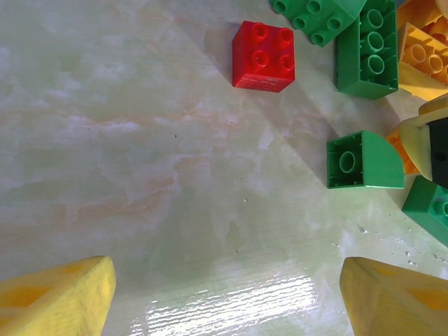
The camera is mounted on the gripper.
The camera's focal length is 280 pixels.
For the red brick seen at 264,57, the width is 3.6cm.
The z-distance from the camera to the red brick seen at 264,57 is 14.8cm.
